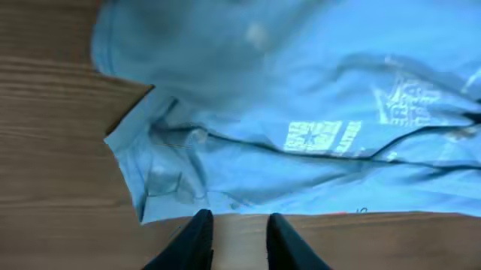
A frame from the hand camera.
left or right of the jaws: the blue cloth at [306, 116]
Right
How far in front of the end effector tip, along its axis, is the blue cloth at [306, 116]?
Roughly 0.138 m
